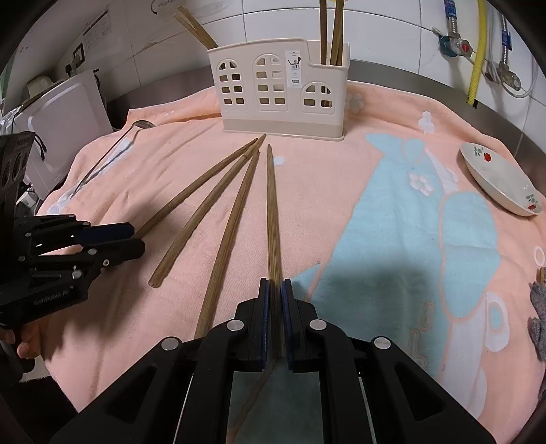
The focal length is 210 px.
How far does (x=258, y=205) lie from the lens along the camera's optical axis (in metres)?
0.18

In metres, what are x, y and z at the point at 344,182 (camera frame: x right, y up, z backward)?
(0.072, 0.050, -0.197)

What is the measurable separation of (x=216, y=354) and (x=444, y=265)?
0.547ft

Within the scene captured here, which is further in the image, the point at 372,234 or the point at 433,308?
the point at 372,234

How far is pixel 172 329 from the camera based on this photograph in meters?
0.11

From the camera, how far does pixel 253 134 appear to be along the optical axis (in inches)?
11.21

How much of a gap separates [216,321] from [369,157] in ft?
0.79

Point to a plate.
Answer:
[498,184]

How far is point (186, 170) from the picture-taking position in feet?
0.77

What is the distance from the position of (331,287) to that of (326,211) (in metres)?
0.07

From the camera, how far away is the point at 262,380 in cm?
9.2

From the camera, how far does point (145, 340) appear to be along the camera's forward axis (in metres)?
0.11

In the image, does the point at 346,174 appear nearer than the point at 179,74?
Yes

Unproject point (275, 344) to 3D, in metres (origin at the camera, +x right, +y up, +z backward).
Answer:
(0.002, -0.063, -0.106)

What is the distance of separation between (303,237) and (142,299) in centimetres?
12.9

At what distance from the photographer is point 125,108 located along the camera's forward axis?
41.9cm

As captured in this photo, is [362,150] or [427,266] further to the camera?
[362,150]

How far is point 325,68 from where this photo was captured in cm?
18.8
